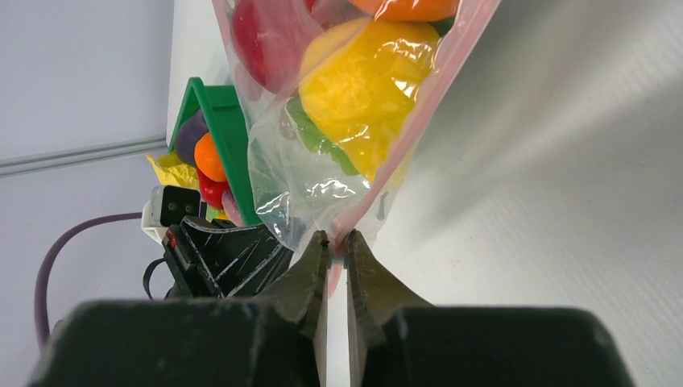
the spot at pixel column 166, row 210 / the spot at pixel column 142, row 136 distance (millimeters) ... 703
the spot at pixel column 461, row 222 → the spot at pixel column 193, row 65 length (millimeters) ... 562
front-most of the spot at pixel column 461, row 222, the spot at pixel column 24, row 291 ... spot at pixel column 461, row 222
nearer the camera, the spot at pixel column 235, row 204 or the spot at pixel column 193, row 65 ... spot at pixel column 235, row 204
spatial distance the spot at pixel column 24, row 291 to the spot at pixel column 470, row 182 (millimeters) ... 949
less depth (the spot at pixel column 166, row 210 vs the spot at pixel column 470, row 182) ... spot at pixel column 470, row 182
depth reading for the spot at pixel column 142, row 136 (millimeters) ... 925
